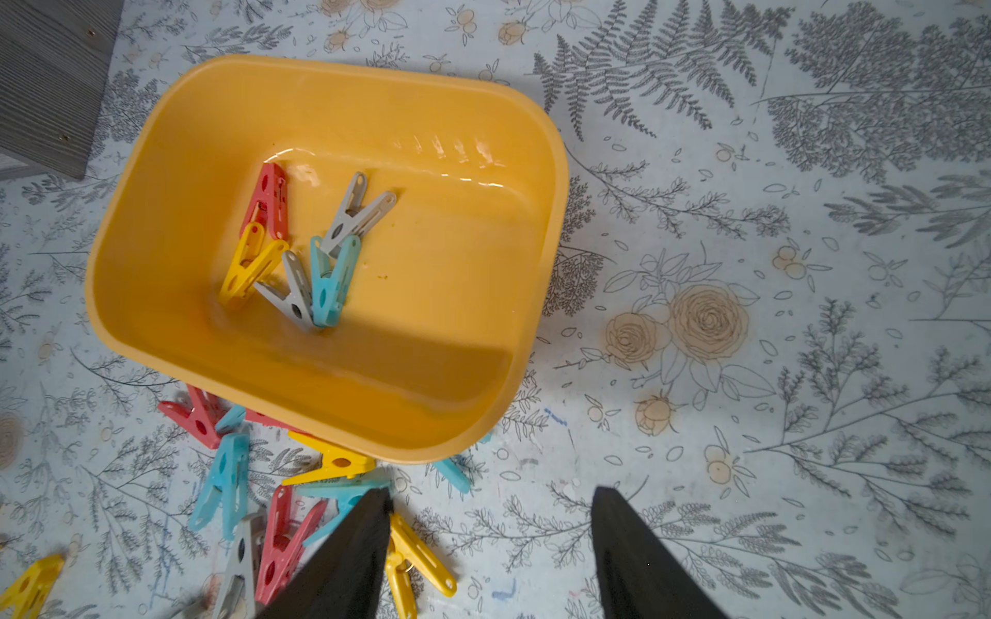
In which lateral direction, left or right, does the red clothespin located at 266,209 sit relative to the gripper? Return JSON.
Answer:
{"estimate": "left"}
how far sideways is the yellow pin located at 346,462 from the tool tip
(in cm) Return JSON. Use signs: + is right.
Answer:
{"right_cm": -8.6}
Relative to my gripper, is the teal clothespin located at 225,486 on the left or the right? Return JSON.
Answer:
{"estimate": "left"}
How far in the gripper's pointing direction does the red clothespin located at 266,209 lie beyond the fingertips? (in cm) Return JSON.
Answer:
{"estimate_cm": 18.7}
How far forward of the tool tip is the teal clothespin located at 225,486, along the tool axis? (in cm) Return JSON.
Answer:
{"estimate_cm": 8.0}
Still short of the yellow pin located at 346,462 after the jaws advance 4 cm straight ahead? Return JSON.
Answer:
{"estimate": true}
